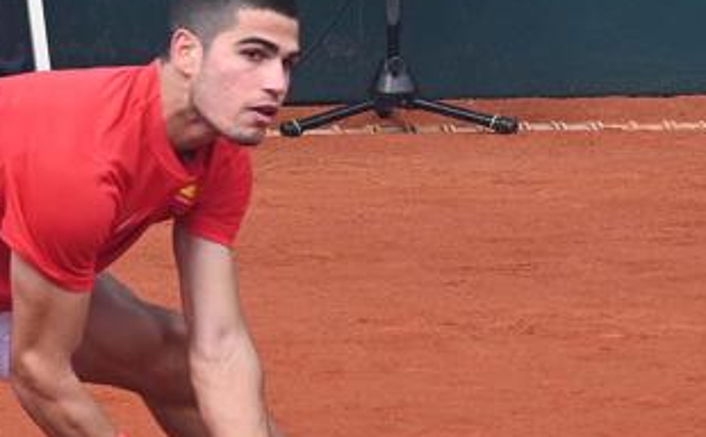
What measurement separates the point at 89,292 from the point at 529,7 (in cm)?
1173

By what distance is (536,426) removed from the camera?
40.5 ft

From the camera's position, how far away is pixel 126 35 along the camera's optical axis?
2056 centimetres

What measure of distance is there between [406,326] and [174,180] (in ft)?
17.1

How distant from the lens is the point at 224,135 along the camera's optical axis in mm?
9071

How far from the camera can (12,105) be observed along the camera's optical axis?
30.7 ft

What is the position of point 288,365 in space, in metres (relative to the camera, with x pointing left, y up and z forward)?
(0.15, -0.33, 13.57)

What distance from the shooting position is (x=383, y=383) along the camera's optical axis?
43.2 feet

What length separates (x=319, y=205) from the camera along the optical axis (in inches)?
695

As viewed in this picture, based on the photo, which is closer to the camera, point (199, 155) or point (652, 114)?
point (199, 155)

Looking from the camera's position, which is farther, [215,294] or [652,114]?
[652,114]

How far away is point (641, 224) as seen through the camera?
671 inches

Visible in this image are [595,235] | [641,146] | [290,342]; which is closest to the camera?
[290,342]

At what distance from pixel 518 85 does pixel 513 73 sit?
0.08 meters

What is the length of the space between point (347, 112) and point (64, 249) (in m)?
11.2

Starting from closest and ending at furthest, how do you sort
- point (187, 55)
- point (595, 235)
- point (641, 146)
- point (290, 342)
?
point (187, 55), point (290, 342), point (595, 235), point (641, 146)

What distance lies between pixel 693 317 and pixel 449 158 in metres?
4.84

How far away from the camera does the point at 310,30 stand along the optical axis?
20.8 m

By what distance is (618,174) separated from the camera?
18745 mm

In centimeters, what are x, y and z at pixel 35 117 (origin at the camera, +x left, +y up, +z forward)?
(49, 16, 920)

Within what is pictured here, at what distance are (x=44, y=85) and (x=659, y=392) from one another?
3.79 metres

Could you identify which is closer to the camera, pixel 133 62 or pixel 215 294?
pixel 215 294

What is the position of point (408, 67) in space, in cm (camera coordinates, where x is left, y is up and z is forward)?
(-19, 52, 2067)
